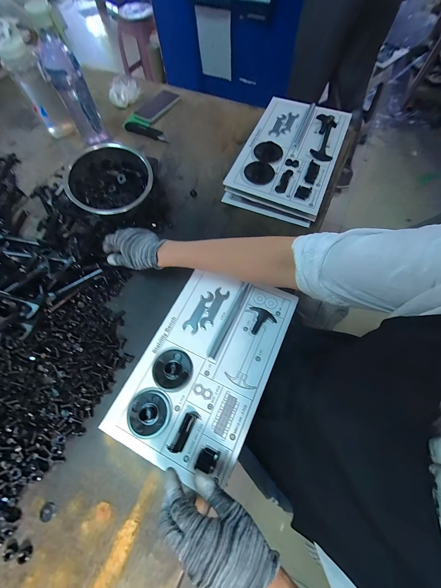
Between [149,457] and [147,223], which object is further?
[147,223]

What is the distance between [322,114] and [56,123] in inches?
30.12

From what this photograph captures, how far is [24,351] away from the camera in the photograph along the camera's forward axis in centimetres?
41.4

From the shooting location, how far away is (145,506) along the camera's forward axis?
1.142 ft

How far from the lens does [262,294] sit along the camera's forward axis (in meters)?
0.480

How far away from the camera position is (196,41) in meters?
1.336

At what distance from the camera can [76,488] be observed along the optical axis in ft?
1.187

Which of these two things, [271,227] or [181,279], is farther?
[271,227]

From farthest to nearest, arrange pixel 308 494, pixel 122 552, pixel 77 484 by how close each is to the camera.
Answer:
pixel 77 484 → pixel 122 552 → pixel 308 494

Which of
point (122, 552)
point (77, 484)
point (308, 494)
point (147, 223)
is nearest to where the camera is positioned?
point (308, 494)

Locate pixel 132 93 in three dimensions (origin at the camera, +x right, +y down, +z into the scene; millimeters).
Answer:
(-295, -670, 769)

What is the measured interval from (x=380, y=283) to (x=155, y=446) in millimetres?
402

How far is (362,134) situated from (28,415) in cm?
241.5

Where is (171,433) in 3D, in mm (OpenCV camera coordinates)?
(-81, 232, 381)

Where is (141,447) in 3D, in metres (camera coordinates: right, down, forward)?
(-0.128, 0.251, 0.375)

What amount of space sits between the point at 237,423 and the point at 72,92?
0.833 meters

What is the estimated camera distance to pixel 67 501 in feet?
1.166

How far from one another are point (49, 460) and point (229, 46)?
193.1 centimetres

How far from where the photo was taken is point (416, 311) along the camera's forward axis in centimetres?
23.4

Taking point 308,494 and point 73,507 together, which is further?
point 73,507

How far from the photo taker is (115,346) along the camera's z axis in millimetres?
440

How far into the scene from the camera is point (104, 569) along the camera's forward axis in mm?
323

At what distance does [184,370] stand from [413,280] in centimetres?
35.8
